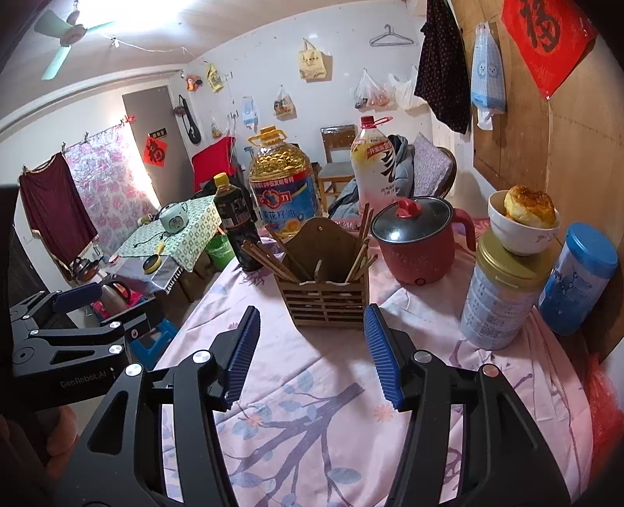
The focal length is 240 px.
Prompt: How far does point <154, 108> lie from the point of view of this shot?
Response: 2.09 m

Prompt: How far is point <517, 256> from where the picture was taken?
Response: 0.23 m

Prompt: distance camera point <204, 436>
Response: 0.05 m

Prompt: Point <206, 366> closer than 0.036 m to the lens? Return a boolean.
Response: False

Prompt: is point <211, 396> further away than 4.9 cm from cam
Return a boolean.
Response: True

